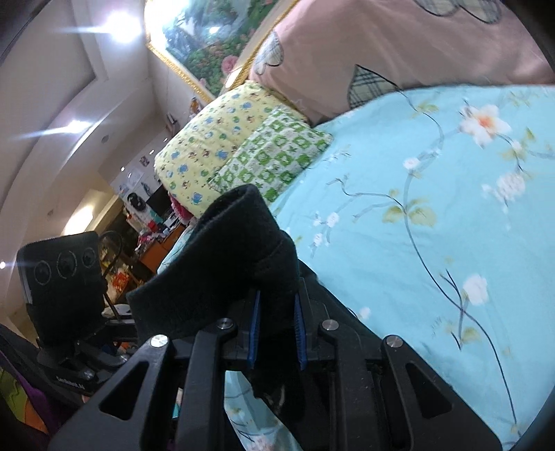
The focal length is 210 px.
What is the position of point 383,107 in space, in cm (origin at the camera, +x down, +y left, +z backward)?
(-28.7, -25.7, -40.2)

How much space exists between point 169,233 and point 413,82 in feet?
9.411

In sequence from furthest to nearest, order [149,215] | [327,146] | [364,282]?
[149,215], [327,146], [364,282]

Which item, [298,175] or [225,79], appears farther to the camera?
[225,79]

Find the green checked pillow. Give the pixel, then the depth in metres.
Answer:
[274,153], 0.592 metres

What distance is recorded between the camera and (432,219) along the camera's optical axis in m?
0.209

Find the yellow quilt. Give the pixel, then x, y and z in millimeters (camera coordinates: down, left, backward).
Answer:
(212, 142), at (-292, 217, -667)

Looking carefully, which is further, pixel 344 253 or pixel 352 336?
pixel 344 253

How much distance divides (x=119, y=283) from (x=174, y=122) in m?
3.757

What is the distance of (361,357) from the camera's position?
0.201 ft

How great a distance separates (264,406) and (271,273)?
20.4cm

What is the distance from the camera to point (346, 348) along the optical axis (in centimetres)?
6.6

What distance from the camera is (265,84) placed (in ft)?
2.132

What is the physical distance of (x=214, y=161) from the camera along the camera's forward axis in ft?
2.192

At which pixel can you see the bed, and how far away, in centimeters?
(434, 226), 20.2 centimeters

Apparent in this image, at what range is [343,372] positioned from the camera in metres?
0.056

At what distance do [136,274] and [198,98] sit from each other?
4.324 metres

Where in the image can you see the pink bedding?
(399, 45)

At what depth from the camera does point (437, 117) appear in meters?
0.281

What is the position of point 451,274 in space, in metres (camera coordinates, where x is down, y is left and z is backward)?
(0.046, -0.175, -0.154)

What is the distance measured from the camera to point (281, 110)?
63.6 centimetres
